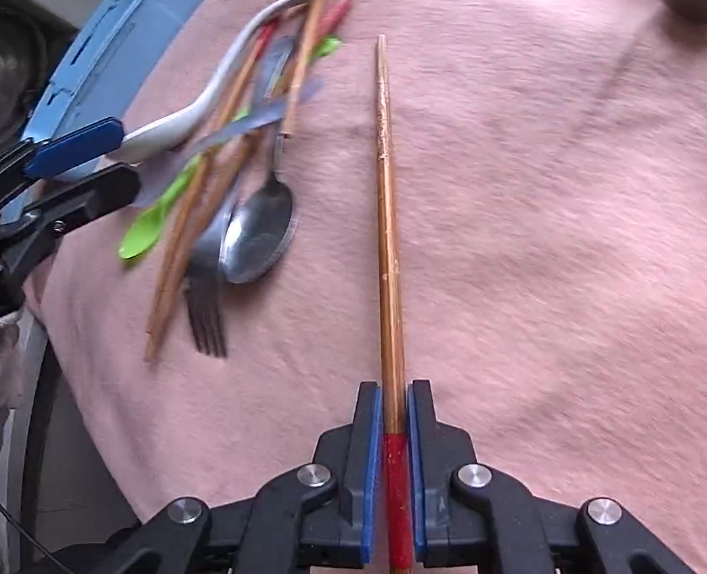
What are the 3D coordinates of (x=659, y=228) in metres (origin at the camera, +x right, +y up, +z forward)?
(0.094, 0.018, 0.103)

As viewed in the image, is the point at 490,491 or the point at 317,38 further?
the point at 317,38

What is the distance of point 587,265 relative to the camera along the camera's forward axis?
113mm

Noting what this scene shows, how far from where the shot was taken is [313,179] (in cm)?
17.1

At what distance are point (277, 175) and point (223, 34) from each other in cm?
15.4

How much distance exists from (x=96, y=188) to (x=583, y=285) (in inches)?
7.04

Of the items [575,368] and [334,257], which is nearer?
[575,368]

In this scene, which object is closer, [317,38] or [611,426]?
[611,426]

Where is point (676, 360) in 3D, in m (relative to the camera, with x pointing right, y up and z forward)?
(0.094, -0.022, 0.094)

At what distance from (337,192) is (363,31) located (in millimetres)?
92

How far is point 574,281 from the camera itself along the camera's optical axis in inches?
4.50

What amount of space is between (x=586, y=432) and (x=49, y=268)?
18.25 inches

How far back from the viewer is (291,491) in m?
0.072

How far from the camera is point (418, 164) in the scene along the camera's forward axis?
0.488 feet

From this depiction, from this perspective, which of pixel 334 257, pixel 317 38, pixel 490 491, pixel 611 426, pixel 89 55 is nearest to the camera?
pixel 490 491

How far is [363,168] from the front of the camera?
161 millimetres

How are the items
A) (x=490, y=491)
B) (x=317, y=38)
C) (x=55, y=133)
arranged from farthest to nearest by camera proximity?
1. (x=55, y=133)
2. (x=317, y=38)
3. (x=490, y=491)

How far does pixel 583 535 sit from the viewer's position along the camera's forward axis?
58 millimetres

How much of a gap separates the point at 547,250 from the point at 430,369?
0.054m

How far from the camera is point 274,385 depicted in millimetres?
160

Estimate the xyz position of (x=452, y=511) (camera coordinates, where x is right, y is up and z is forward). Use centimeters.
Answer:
(1.8, -4.3, 7.0)

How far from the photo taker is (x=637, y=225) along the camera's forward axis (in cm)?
10.7

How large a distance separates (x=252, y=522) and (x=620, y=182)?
0.450 feet
